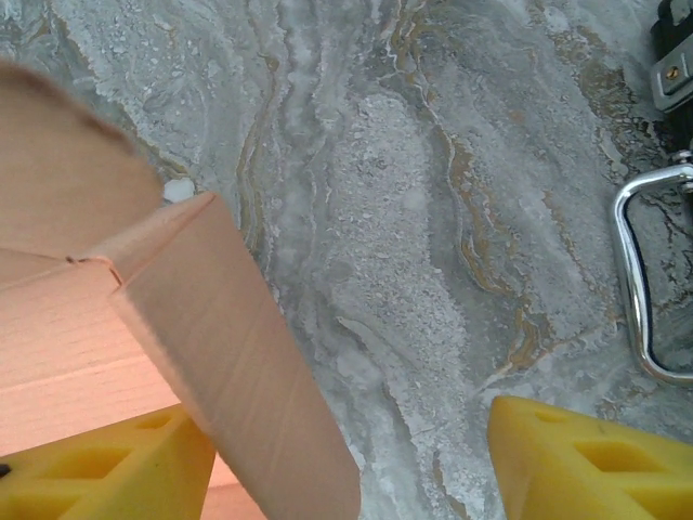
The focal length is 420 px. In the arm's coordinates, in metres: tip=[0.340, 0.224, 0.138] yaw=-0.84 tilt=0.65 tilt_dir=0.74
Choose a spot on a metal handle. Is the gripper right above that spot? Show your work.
Metal handle: pixel (641, 282)
Spot straight below the gripper: (354, 380)
Gap right in the picture ~ 0.141 m
Gap up in the picture ~ 0.045 m
Picture right, in the arm's axes = (cos(yaw), sin(yaw)) = (cos(-0.84), sin(-0.84)) = (0.667, -0.745)
Picture up, in the arm's axes = (-sin(yaw), cos(yaw)) = (0.745, 0.667)
Move = gap right * picture right + gap up * picture up = 0.141 * (0.667, -0.745) + 0.045 * (0.745, 0.667) = (0.128, -0.075) m
Target = tip + move = (0.340, 0.224) + (0.128, -0.075) = (0.468, 0.149) m
Distance to move = sqrt(0.128**2 + (-0.075)**2) = 0.148 m
Lined up (within 0.02 m)? 0.148 >= 0.02, so no
